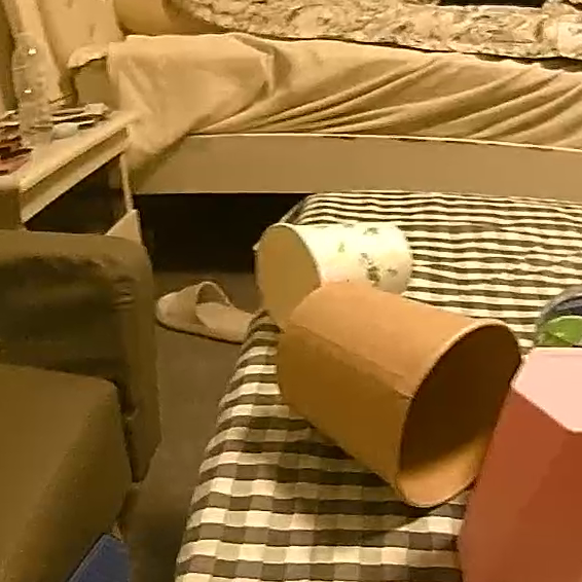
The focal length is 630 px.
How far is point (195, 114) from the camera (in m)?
1.285
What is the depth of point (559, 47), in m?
1.227
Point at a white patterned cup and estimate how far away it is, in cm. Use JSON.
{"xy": [338, 260], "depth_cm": 36.6}
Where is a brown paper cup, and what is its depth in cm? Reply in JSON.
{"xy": [390, 389], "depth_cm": 24.3}
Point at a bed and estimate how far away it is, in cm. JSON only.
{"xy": [462, 85], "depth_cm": 125.1}
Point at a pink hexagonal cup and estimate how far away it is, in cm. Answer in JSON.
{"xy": [554, 486], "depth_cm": 19.7}
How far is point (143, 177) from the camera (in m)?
1.346
